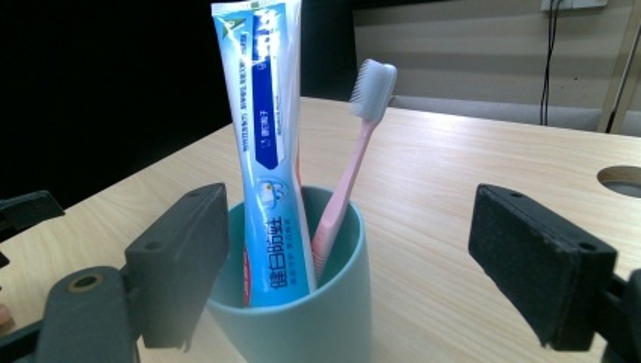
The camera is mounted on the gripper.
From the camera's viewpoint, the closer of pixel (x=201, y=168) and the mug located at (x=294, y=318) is the mug located at (x=294, y=318).
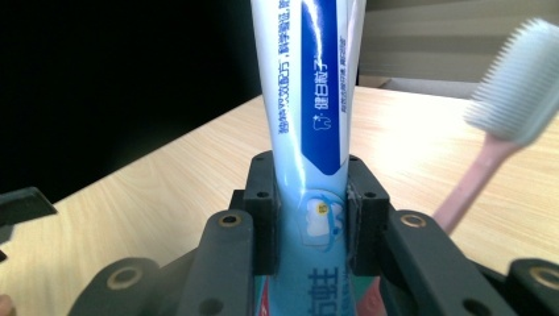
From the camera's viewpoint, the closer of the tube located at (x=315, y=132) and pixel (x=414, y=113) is the tube located at (x=315, y=132).
